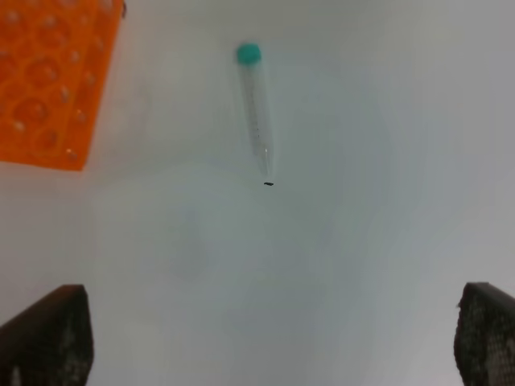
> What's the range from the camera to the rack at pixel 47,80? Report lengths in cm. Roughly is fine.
39 cm
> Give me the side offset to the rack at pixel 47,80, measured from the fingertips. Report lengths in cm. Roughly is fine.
left by 17 cm
